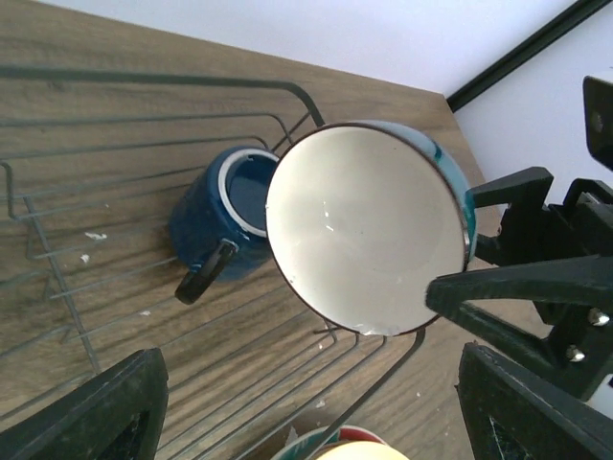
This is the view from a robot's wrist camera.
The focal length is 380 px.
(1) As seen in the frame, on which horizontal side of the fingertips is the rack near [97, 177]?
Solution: Left.
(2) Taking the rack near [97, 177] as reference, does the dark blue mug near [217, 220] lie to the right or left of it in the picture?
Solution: Right.
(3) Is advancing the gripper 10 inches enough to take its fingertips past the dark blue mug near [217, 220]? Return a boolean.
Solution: True
